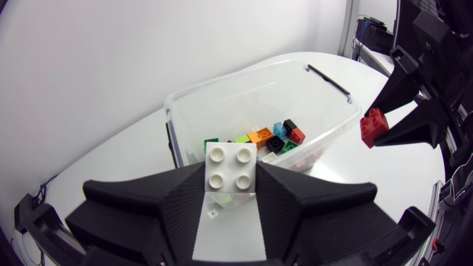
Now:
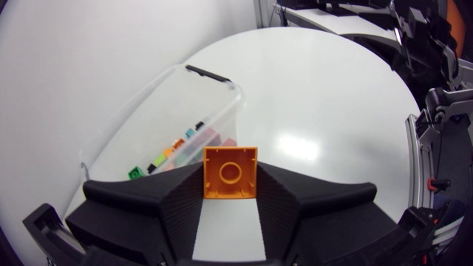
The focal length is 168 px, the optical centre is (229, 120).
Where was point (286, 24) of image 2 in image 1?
[357, 59]
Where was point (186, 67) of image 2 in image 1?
[308, 66]
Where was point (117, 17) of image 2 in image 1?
out of view
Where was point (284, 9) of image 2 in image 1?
[361, 45]
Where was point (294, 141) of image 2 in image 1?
[358, 167]
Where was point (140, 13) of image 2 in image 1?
out of view
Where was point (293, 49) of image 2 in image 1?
[367, 86]
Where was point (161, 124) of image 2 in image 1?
[259, 107]
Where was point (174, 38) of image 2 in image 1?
[268, 33]
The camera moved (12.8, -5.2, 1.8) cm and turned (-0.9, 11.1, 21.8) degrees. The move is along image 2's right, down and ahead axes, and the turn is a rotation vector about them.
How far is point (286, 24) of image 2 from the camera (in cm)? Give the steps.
In image 1: (357, 59)
Lens distortion: too large to triangulate
Depth by eye ≈ 125.2 cm
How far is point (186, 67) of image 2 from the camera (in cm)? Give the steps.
In image 1: (308, 66)
Lens distortion: too large to triangulate
Depth by eye ≈ 29.2 cm
